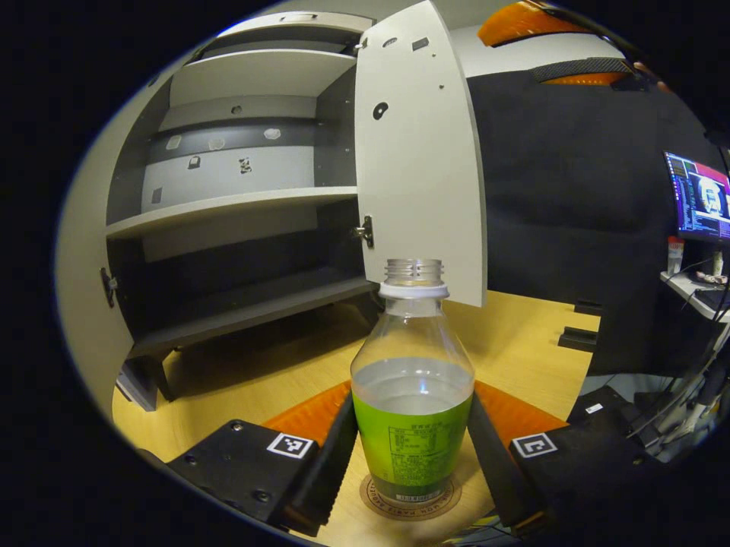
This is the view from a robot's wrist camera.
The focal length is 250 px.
1. Which is nearer to us in this shot, the spot at pixel (607, 339) or the spot at pixel (439, 154)?
spot at pixel (439, 154)
2. what depth is the spot at pixel (535, 174) at
Use cm. Just the number.
81.3
3. Which has more distance from the camera: the spot at pixel (314, 254) or the spot at pixel (538, 149)?
spot at pixel (538, 149)
4. Work out how far the spot at pixel (353, 145) is from the camera's viewpoint. Use cm. Just the number.
41.6
5. Looking at this photo, what's the depth of the spot at pixel (474, 320), in cm? Just the number.
45.5
